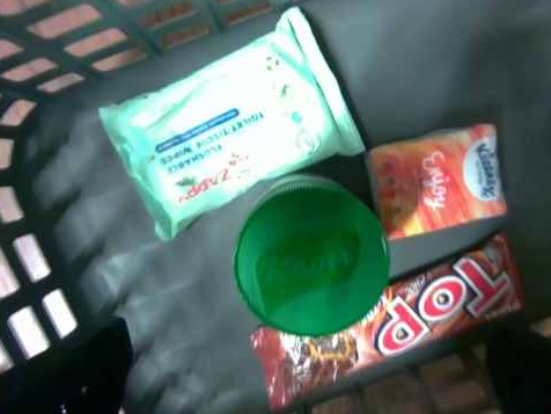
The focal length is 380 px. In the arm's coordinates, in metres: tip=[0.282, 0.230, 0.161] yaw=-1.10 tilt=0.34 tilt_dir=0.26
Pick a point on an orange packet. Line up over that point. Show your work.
Orange packet: pixel (438, 193)
Spot straight below the gripper: (293, 272)
Error right in the image ≈ 0.083 m
Error up in the image ≈ 0.027 m
Image right, in the arm's axes = (cos(yaw), sin(yaw)) = (cos(-1.10), sin(-1.10)) = (0.454, -0.891)
Image up, in the arm's axes = (-sin(yaw), cos(yaw)) = (0.891, 0.454)
Move = error right · image right + error up · image up = 0.083 · (0.454, -0.891) + 0.027 · (0.891, 0.454) = (0.062, -0.062) m
Target = tip + move = (0.282, 0.230) + (0.062, -0.062) = (0.344, 0.168) m
Distance to move = √(0.062² + (-0.062)²) = 0.088 m
Lined up to begin with (within 0.02 m)? 0.088 ≥ 0.02, so no
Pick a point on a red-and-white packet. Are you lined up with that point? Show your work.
Red-and-white packet: pixel (467, 291)
Spot straight below the gripper: (293, 272)
Error right in the image ≈ 0.109 m
Error up in the image ≈ -0.034 m
Image right, in the arm's axes = (cos(yaw), sin(yaw)) = (cos(-1.10), sin(-1.10)) = (0.454, -0.891)
Image up, in the arm's axes = (-sin(yaw), cos(yaw)) = (0.891, 0.454)
Move = error right · image right + error up · image up = 0.109 · (0.454, -0.891) + (-0.034) · (0.891, 0.454) = (0.019, -0.113) m
Target = tip + move = (0.282, 0.230) + (0.019, -0.113) = (0.301, 0.117) m
Distance to move = √(0.019² + (-0.113)²) = 0.115 m
Lined up (within 0.02 m)? 0.115 ≥ 0.02, so no
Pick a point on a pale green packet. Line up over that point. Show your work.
Pale green packet: pixel (250, 120)
Spot straight below the gripper: (293, 272)
Error right in the image ≈ -0.021 m
Error up in the image ≈ 0.066 m
Image right, in the arm's axes = (cos(yaw), sin(yaw)) = (cos(-1.10), sin(-1.10)) = (0.454, -0.891)
Image up, in the arm's axes = (-sin(yaw), cos(yaw)) = (0.891, 0.454)
Move = error right · image right + error up · image up = -0.021 · (0.454, -0.891) + 0.066 · (0.891, 0.454) = (0.049, 0.049) m
Target = tip + move = (0.282, 0.230) + (0.049, 0.049) = (0.331, 0.279) m
Distance to move = √(0.049² + 0.049²) = 0.069 m
Lined up to begin with (within 0.02 m)? 0.069 ≥ 0.02, so no
